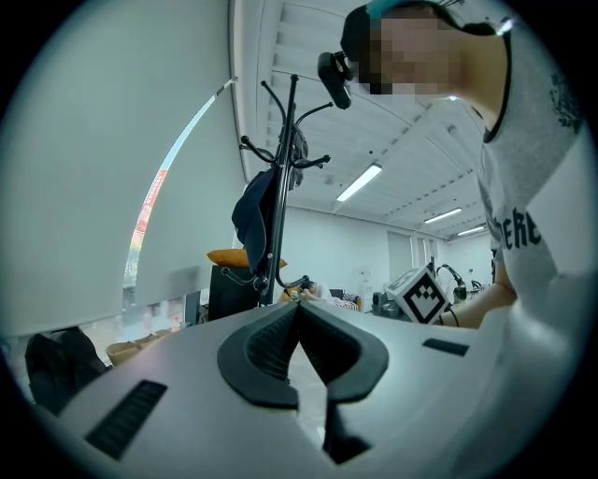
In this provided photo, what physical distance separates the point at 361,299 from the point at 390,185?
290.7 centimetres

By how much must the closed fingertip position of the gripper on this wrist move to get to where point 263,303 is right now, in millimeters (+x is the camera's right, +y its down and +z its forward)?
(-85, 98, 183)

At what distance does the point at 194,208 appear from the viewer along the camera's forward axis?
3.048 ft

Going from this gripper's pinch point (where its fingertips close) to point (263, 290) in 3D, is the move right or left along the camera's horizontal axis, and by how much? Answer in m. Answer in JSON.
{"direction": "left", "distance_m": 0.056}

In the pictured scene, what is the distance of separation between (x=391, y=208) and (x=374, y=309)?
4410 millimetres

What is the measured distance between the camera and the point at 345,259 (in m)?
3.65

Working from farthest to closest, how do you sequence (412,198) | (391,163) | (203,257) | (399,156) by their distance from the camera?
(412,198) → (391,163) → (399,156) → (203,257)

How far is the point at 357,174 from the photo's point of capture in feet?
8.26

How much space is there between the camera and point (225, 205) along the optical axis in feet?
5.40

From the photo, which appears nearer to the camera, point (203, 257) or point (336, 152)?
point (203, 257)

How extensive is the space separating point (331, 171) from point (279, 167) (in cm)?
253.1

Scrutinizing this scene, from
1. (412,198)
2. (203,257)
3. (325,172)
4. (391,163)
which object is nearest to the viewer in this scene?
(203,257)

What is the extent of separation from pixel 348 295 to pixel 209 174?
12.140 ft

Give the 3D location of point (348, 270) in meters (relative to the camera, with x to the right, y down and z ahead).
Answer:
(1.355, 0.927, 3.579)

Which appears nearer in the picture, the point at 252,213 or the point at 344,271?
the point at 252,213

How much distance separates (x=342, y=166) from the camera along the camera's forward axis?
2.37 m

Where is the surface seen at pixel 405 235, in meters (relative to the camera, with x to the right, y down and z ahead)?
(3.824, -0.031, 4.340)

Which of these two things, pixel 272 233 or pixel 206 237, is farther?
pixel 206 237

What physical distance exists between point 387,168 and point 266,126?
2.22m

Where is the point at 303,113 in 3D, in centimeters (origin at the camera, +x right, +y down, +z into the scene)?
(6.4, -157.7, 147.4)

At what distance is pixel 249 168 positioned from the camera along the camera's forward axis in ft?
7.22

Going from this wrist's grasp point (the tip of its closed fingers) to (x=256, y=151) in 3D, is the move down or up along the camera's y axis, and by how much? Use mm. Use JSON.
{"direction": "up", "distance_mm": 276}

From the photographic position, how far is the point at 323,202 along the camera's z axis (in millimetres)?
3745

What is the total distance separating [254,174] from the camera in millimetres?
2481

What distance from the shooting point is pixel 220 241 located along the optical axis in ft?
5.30

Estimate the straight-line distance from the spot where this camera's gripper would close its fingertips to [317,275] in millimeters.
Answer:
3464

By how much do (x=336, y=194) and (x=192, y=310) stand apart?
3.42 m
